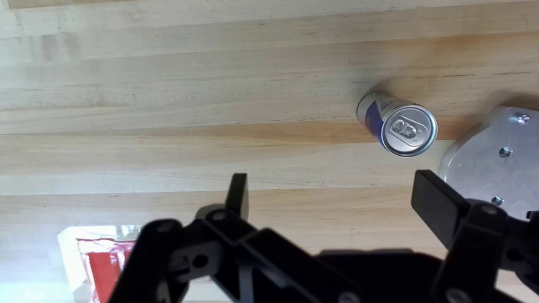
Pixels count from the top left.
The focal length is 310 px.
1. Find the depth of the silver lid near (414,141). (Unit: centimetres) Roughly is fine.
29 cm
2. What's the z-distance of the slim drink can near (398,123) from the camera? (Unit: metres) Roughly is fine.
0.29 m
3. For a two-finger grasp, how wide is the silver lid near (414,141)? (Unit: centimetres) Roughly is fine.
5 cm
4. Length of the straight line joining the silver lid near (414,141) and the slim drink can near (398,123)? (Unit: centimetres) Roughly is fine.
2 cm
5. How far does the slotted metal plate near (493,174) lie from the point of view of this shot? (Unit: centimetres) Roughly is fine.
42 cm
